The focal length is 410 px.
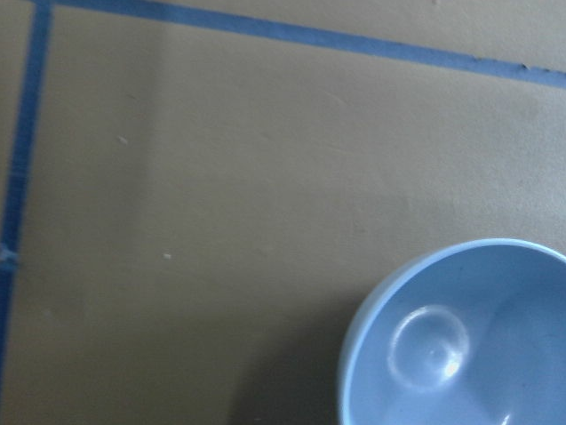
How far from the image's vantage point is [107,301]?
0.191 meters

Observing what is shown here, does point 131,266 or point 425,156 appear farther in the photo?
point 425,156

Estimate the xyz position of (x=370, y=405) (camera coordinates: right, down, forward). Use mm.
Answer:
(40, 89, 191)

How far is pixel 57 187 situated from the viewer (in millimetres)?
191

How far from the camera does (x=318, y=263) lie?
0.673 feet

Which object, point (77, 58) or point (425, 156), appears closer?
point (77, 58)

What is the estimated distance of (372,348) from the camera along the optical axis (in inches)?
7.58

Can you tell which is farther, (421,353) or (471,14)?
(471,14)

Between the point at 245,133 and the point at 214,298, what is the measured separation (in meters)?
0.081

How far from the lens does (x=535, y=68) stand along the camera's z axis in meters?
0.228

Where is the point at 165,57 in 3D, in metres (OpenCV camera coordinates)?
(-0.057, -0.075, 0.200)

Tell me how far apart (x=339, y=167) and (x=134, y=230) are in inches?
4.11

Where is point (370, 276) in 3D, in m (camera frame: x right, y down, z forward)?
(0.044, 0.032, 0.209)

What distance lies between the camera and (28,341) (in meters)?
0.186

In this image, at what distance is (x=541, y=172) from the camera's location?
0.224 metres

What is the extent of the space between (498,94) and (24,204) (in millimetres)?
245

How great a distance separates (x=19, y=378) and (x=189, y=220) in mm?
103

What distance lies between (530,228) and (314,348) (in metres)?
0.132

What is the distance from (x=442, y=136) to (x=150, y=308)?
0.171 meters

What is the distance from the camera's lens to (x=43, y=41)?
0.634 feet

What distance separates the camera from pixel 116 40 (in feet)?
0.648
